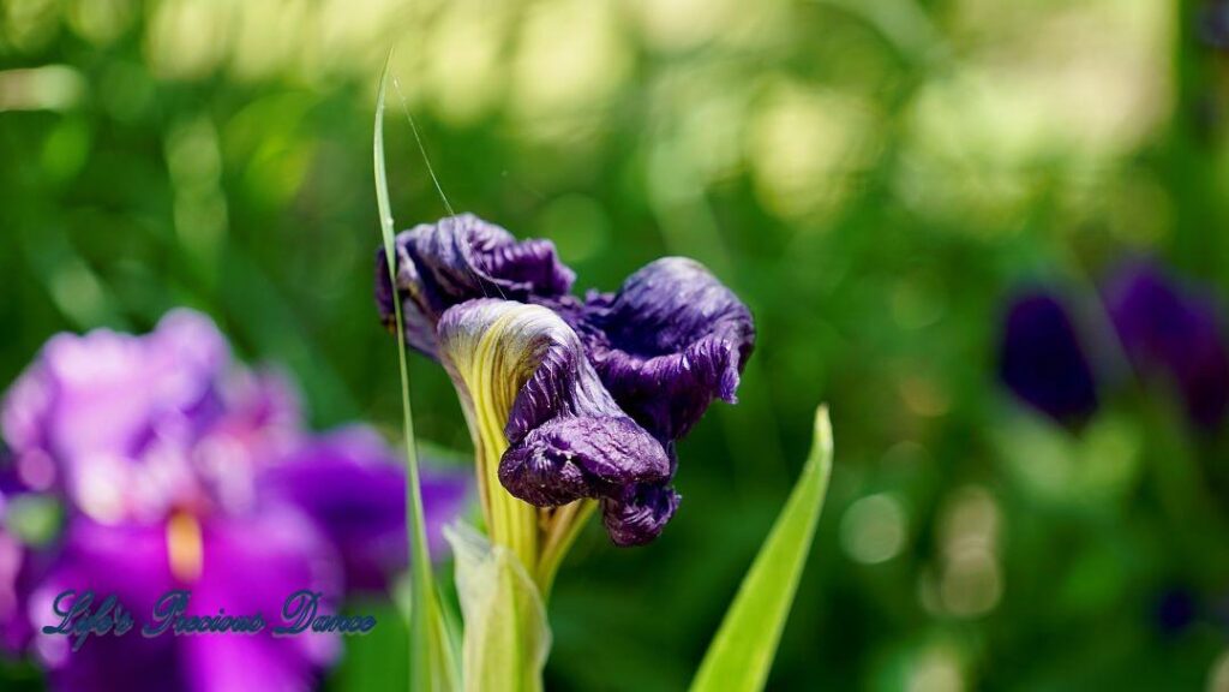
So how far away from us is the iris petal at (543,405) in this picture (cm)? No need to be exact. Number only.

41

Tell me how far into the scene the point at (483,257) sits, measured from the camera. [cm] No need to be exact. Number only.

44

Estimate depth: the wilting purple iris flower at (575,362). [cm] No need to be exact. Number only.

41

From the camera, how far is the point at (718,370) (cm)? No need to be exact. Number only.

43

